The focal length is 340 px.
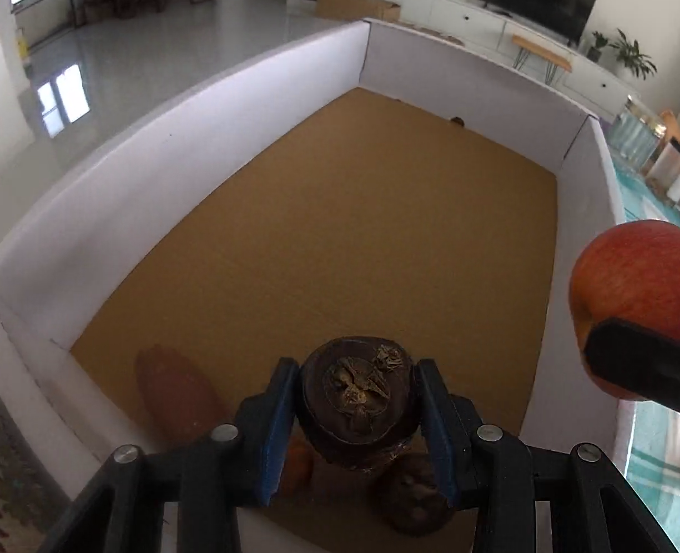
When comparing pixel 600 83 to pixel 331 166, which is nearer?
pixel 331 166

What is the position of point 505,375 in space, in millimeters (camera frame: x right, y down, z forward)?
(113, 67, 208)

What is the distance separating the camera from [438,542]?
0.474ft

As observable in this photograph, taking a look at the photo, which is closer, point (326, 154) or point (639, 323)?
point (639, 323)

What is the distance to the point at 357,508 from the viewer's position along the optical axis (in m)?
0.15

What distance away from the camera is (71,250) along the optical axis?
0.15 meters

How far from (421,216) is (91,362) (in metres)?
0.28

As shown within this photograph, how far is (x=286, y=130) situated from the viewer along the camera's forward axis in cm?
32.0

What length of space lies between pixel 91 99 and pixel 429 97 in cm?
209.4

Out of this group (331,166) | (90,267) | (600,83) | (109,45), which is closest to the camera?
(90,267)

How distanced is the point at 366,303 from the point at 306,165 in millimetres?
146

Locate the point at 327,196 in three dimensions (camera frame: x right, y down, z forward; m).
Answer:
(-0.010, -0.066, 0.278)

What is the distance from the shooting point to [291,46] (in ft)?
0.84

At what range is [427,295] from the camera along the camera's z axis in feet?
0.78

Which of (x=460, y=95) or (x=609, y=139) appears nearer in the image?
(x=460, y=95)

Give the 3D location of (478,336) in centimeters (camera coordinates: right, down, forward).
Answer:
(9.6, 4.2, 22.3)

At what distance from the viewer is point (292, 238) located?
0.821 feet

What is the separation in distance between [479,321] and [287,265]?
0.14 metres

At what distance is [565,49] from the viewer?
1738 millimetres

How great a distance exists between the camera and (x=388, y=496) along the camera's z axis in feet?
0.47

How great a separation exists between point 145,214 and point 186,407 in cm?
13.5

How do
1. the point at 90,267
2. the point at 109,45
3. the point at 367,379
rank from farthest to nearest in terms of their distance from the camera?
the point at 109,45 → the point at 90,267 → the point at 367,379
